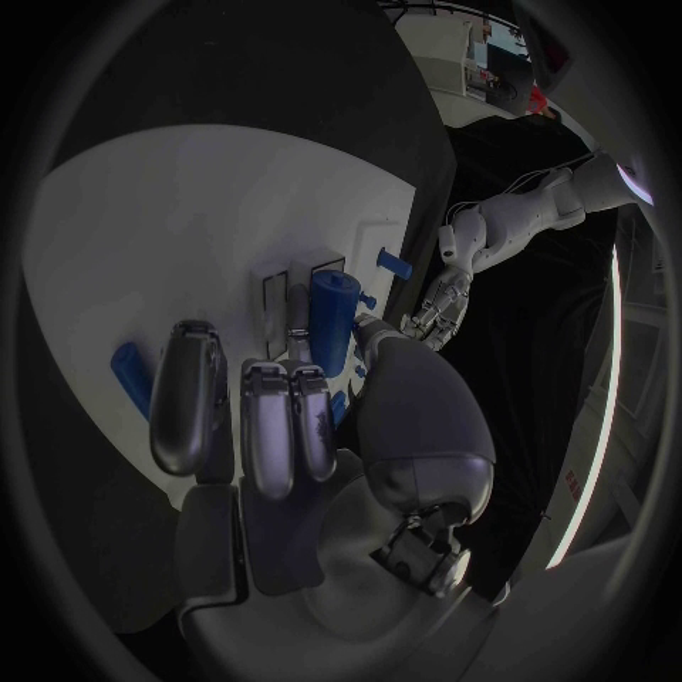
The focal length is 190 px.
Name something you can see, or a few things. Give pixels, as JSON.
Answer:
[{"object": "cylinder", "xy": [328, 321]}]

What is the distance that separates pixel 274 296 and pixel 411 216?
28.8cm

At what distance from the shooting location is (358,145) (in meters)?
0.127

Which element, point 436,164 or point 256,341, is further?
point 436,164

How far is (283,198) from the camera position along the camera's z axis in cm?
10.1

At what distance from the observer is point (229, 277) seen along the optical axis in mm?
96

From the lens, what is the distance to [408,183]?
0.752 ft

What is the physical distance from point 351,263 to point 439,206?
1.499ft

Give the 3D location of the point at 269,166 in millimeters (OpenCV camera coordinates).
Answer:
(-37, -76, 85)

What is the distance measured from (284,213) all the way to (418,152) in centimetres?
24.5

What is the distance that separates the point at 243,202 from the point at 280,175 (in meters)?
0.026

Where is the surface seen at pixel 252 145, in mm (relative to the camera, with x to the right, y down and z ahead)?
(-42, -79, 72)

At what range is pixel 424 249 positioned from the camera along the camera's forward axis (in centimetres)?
47.8

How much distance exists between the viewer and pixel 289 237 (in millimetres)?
119

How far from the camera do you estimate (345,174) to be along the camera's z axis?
0.131 meters

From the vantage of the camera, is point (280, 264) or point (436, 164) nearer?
point (280, 264)

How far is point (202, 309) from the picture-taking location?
0.089 metres

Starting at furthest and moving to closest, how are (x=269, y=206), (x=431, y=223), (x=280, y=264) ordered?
(x=431, y=223) → (x=280, y=264) → (x=269, y=206)
